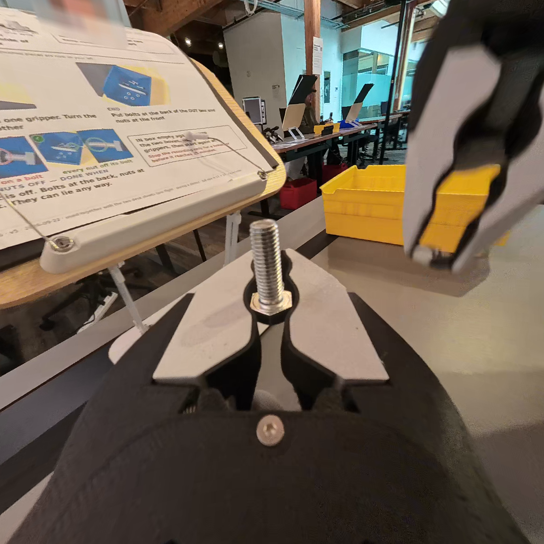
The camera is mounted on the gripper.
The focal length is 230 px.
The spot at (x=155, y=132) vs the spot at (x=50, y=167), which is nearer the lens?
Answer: spot at (x=50, y=167)
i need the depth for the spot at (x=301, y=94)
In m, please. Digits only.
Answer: 2.257
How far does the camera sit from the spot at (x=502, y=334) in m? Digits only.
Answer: 0.253
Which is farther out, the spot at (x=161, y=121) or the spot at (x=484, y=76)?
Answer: spot at (x=161, y=121)
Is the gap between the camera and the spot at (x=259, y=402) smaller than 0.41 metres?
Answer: yes
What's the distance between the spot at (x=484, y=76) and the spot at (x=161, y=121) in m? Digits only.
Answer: 0.267
